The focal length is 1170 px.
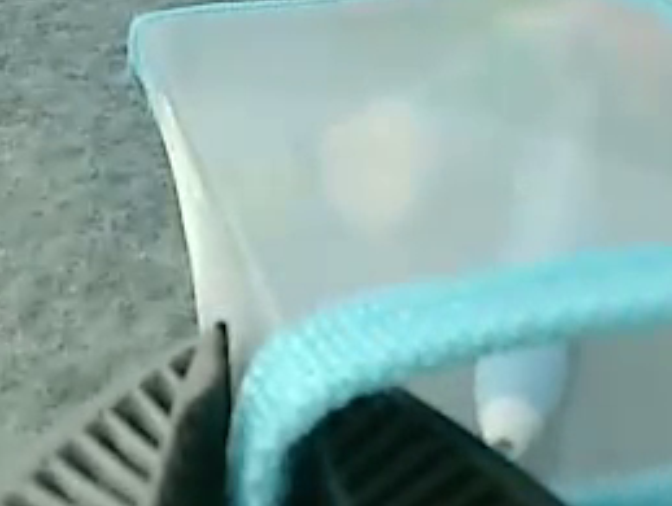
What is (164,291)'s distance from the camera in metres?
0.24

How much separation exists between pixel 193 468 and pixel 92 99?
0.18 m

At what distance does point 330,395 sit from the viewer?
4.55 inches

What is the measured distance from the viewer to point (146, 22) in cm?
29.2

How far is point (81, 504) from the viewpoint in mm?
103

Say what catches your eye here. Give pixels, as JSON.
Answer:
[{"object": "pouch", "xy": [574, 156]}]

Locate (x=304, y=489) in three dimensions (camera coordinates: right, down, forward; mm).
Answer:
(-3, 24, 120)

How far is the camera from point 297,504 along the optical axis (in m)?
0.12

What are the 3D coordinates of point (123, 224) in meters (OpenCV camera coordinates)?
(-0.046, -0.006, 0.254)

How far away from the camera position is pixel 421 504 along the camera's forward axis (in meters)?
0.10

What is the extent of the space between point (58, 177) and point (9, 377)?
5.2 centimetres

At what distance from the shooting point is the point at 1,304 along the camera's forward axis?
244 mm

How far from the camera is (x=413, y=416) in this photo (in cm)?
11.9

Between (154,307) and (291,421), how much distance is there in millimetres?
128
